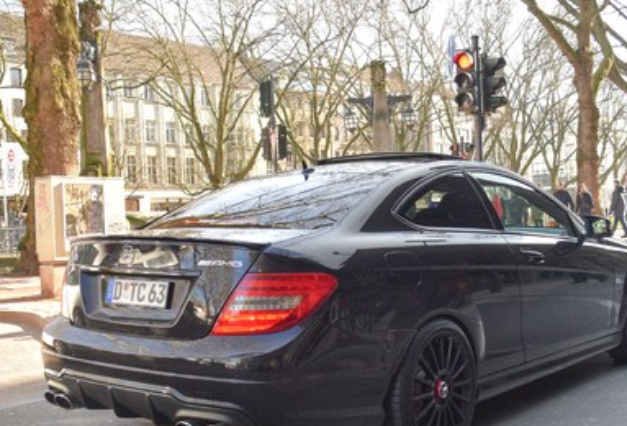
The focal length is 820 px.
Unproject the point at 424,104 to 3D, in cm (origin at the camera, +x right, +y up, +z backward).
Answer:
(564, 550, -4163)

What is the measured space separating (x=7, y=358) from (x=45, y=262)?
4312 millimetres

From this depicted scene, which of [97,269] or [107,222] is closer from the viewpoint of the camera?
[97,269]

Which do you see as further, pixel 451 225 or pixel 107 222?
pixel 107 222

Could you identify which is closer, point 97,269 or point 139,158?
point 97,269

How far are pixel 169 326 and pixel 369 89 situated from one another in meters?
40.2

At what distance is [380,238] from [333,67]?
3413 cm

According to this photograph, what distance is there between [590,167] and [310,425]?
24.0 metres

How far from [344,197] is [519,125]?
1974 inches

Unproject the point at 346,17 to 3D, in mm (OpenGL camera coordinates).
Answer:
(1381, 8197, -34734)

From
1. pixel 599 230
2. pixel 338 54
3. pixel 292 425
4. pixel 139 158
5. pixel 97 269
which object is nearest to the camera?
pixel 292 425

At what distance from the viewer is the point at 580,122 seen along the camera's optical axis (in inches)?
1022

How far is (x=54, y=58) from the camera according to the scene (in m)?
14.5

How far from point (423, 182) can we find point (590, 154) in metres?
23.0

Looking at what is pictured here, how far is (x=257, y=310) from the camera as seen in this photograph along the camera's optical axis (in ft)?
11.5

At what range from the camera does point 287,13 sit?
1333 inches

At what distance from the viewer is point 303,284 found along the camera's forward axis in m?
3.52

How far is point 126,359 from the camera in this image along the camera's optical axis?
3733mm

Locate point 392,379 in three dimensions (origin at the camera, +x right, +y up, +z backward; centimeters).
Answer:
(37, -78, -382)

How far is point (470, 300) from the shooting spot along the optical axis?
14.1 ft

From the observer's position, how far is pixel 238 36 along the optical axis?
35.5 metres

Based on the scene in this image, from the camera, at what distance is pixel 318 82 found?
39044 mm

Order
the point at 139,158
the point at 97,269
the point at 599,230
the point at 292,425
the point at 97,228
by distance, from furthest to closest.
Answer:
the point at 139,158
the point at 97,228
the point at 599,230
the point at 97,269
the point at 292,425
